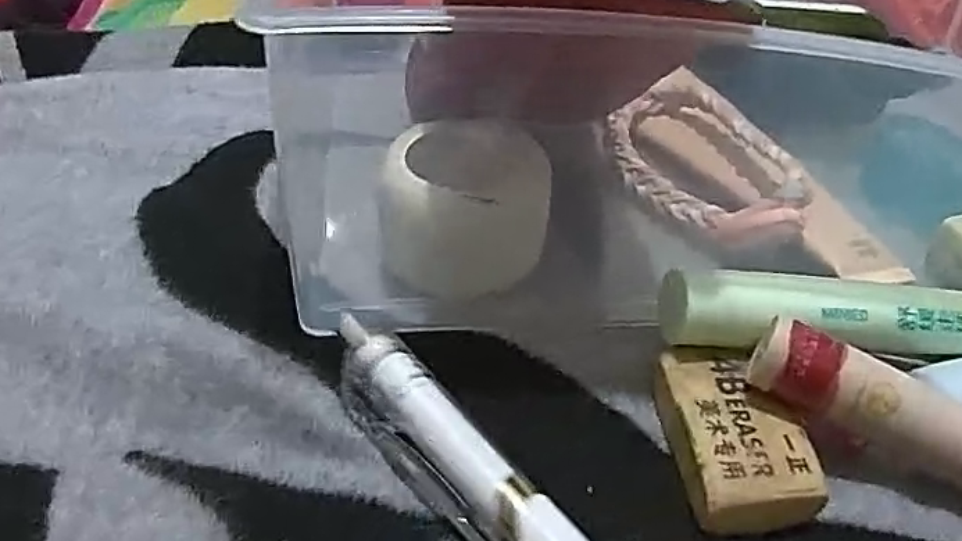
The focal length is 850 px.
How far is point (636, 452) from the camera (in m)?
0.16
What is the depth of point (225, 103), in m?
0.23
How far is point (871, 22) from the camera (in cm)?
25.1
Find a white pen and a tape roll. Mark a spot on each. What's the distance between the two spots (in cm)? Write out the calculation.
White pen: pixel (464, 479), depth ≈ 14.0 cm
Tape roll: pixel (464, 190), depth ≈ 15.3 cm
Gap in the image plane ≈ 5.1 cm
Depth gap = 15.3 - 14.0 = 1.3 cm
Distance = sqrt(gap in the image plane^2 + depth gap^2) = sqrt(5.1^2 + 1.3^2) = 5.3 cm
